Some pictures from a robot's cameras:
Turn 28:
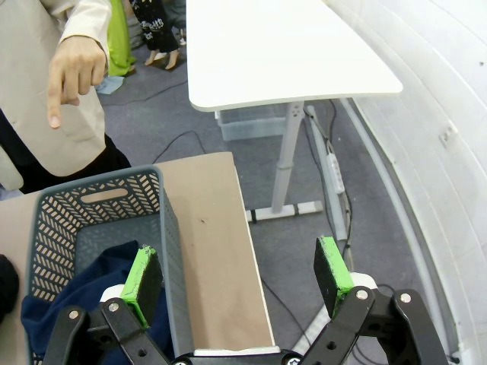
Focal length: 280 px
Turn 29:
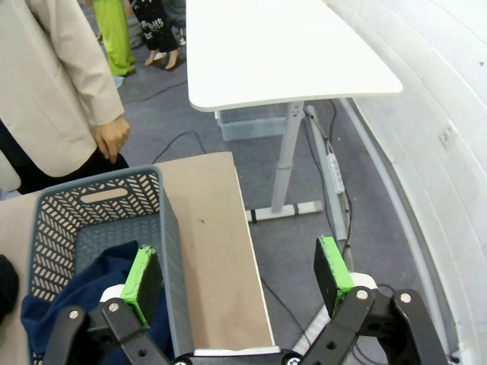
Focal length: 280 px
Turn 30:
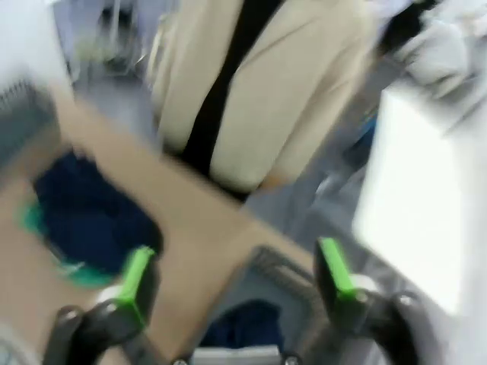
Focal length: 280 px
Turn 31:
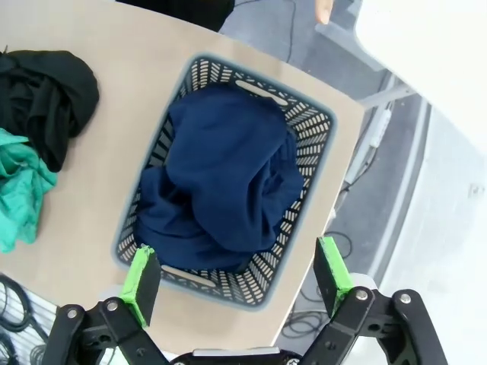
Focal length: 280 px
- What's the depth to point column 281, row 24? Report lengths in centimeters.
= 138
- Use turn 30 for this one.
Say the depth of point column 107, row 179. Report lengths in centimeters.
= 56
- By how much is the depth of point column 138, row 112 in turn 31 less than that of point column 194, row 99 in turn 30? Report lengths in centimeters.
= 27
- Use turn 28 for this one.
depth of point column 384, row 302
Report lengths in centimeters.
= 9
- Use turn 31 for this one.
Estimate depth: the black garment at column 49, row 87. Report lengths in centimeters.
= 35
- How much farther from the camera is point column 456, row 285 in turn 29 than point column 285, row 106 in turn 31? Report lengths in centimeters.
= 57
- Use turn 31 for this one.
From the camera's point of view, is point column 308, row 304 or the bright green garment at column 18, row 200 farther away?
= point column 308, row 304
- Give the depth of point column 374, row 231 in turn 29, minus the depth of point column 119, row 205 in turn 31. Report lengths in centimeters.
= 92
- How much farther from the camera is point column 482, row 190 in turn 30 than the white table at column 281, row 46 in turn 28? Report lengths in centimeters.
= 69
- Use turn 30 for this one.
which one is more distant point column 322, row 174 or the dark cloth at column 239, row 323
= point column 322, row 174
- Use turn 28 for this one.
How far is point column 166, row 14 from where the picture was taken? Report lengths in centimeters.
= 184
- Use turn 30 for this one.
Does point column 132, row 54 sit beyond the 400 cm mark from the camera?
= No.
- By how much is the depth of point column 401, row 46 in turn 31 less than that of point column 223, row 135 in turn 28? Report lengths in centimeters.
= 117
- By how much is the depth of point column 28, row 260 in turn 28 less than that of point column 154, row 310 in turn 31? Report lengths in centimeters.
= 16
